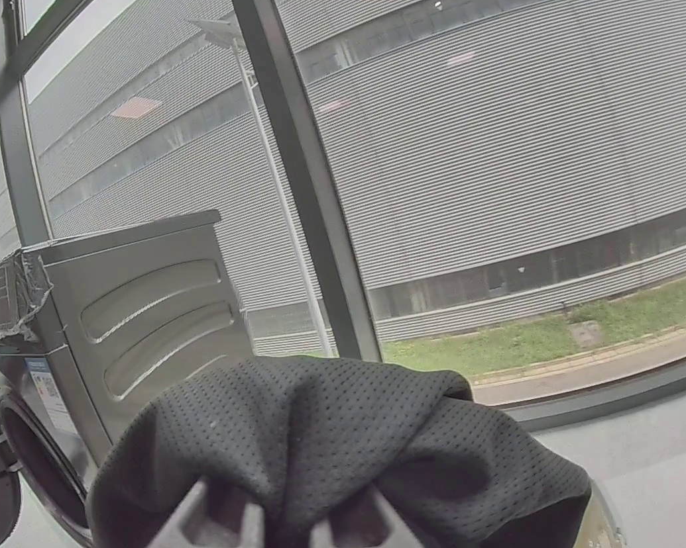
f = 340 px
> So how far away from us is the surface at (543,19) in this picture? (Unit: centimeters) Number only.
67.3
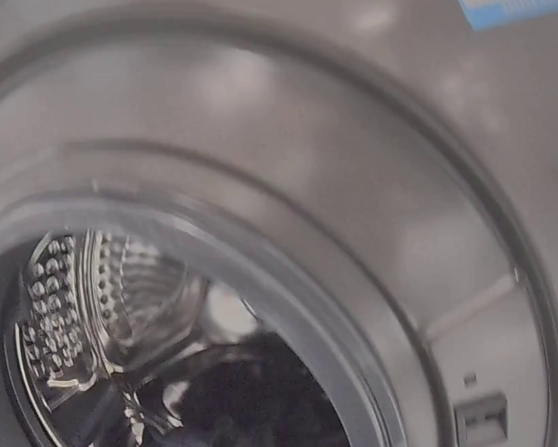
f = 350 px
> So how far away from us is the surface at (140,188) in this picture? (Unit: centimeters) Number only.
13.6
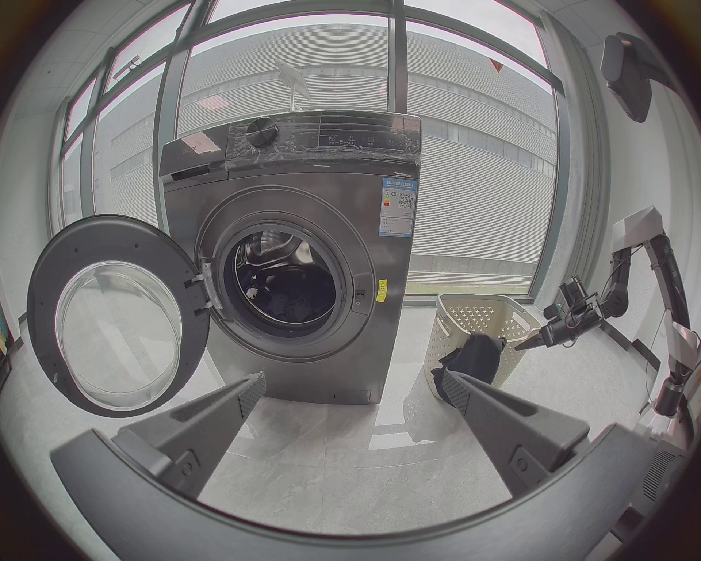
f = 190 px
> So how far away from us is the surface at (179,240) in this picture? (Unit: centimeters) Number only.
36.8
